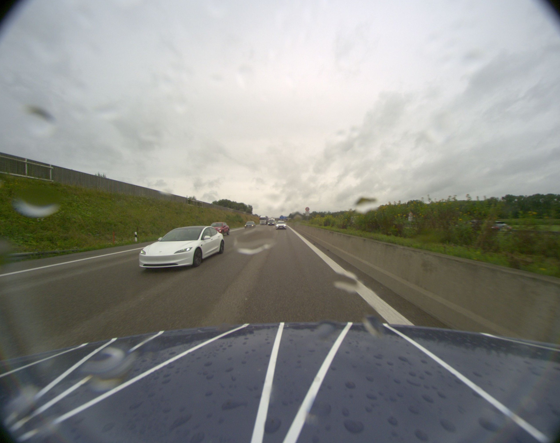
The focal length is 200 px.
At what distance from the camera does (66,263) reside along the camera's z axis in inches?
372

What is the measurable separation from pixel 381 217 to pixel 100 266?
12149 millimetres

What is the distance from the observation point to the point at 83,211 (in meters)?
19.9

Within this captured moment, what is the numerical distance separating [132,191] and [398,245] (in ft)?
134

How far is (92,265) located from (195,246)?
5226mm

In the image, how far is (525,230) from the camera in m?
3.31

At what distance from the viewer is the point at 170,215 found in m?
36.2

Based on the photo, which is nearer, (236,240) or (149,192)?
(236,240)

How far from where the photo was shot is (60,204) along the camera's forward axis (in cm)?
1953

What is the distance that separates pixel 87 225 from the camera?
61.8 feet

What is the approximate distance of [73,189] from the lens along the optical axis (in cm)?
2293

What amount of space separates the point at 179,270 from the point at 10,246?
14212 mm

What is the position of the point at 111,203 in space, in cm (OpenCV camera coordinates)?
(-2162, -235, 2610)

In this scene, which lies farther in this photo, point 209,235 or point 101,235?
point 101,235

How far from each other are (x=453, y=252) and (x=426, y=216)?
6.88 feet

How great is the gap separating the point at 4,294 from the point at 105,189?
30.6 metres

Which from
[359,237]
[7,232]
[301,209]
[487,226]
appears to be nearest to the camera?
[487,226]

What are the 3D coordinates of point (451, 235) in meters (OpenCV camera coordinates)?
(4.52, 0.37, 5.24)

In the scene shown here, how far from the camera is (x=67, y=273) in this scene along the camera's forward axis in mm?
7328

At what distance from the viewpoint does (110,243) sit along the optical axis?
15774 mm

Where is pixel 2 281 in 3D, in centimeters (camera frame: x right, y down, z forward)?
(-892, 193, 658)

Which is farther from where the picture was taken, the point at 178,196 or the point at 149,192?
the point at 178,196

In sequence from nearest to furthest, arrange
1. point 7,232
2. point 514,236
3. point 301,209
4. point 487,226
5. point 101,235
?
point 514,236, point 487,226, point 7,232, point 101,235, point 301,209
